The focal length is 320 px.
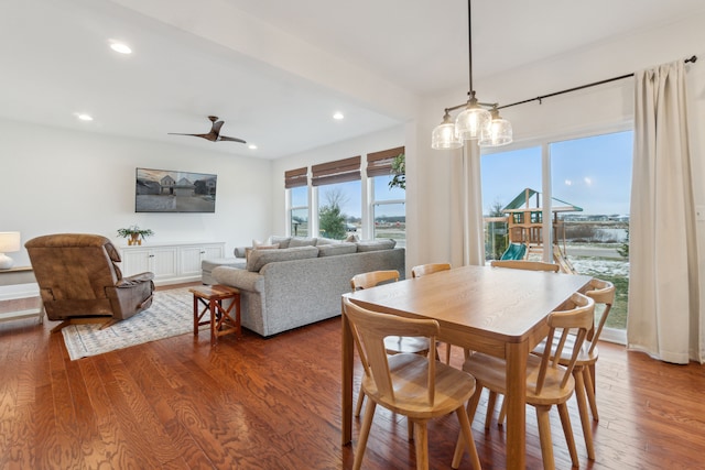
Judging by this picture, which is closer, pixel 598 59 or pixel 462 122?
pixel 462 122

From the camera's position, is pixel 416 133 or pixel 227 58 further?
pixel 416 133

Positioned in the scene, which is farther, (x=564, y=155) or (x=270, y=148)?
(x=270, y=148)

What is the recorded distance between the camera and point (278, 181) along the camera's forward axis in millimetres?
7621

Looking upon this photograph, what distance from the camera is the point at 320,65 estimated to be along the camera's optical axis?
293cm

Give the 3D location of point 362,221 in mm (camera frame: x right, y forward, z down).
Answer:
(187, 5750, -237)

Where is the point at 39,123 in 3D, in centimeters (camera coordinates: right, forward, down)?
(-479, 491, -170)

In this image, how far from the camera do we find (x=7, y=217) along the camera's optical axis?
15.5 ft

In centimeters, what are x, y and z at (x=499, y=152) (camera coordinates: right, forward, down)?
(169, 370, -95)

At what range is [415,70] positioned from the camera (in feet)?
11.1

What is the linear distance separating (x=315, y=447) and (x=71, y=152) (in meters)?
6.15

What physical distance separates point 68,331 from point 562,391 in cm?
429

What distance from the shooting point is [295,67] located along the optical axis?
9.01ft

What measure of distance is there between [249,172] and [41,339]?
4944 millimetres

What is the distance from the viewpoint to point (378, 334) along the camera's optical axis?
3.88ft

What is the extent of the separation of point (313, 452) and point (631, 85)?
370 centimetres

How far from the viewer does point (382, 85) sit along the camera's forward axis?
354cm

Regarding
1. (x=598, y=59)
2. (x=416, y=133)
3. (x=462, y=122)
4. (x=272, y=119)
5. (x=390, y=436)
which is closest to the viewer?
(x=390, y=436)

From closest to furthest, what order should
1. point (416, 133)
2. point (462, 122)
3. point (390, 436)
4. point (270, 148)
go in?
point (390, 436) < point (462, 122) < point (416, 133) < point (270, 148)

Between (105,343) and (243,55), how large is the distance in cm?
285

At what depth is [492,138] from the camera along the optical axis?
7.00 feet

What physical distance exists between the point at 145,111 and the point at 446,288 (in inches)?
185

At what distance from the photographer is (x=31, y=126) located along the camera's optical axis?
16.0 feet
